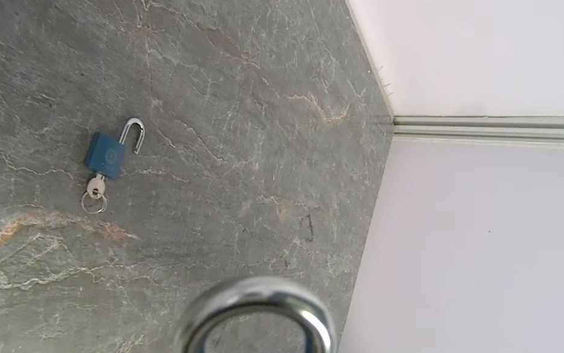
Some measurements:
true distance the surface at 181,13 to the surface at 42,19 ... 0.121 metres.
more remote of the surface at 181,13 and the surface at 275,84 ... The surface at 275,84.
closer one (the surface at 151,341, the surface at 313,206) ... The surface at 151,341.
depth at the surface at 516,201 ... 0.744 metres.
more distant of the surface at 174,275 / the surface at 42,19 ... The surface at 174,275.
